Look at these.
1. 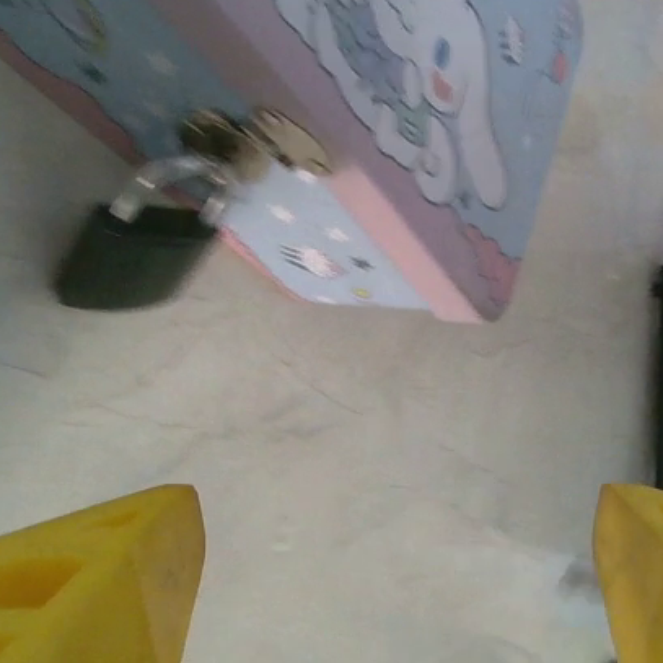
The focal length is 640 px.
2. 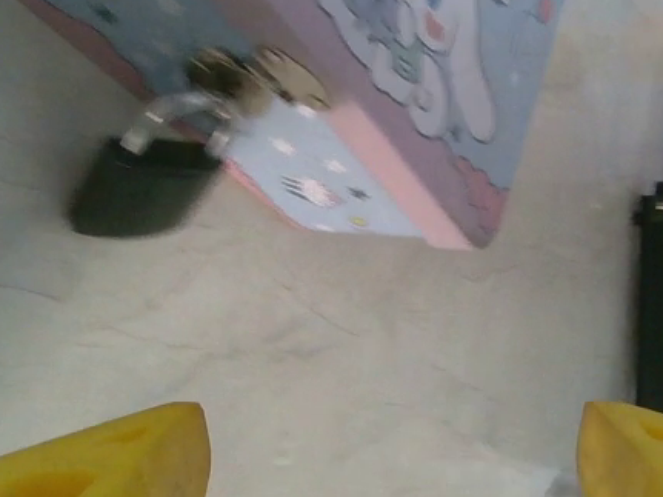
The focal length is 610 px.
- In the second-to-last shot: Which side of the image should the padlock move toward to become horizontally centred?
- right
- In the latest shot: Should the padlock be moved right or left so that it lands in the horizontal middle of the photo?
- right
